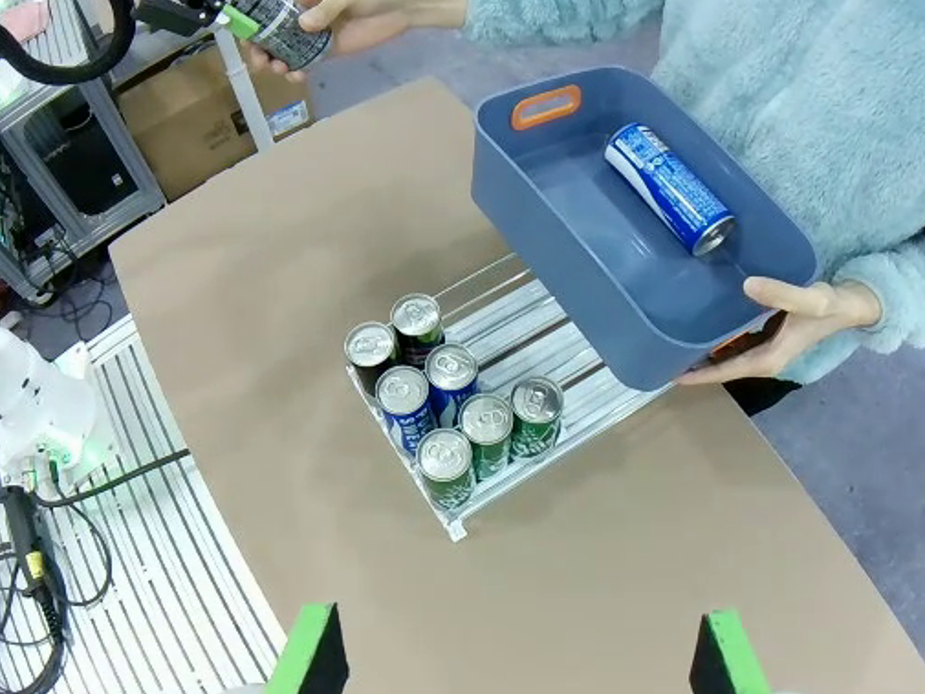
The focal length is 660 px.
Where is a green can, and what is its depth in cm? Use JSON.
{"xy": [537, 400], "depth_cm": 62.9}
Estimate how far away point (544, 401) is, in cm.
62.9
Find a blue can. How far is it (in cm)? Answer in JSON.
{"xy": [403, 390], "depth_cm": 62.8}
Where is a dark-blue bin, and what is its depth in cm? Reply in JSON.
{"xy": [577, 249], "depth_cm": 48.8}
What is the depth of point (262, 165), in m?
0.91
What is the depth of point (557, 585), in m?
0.70
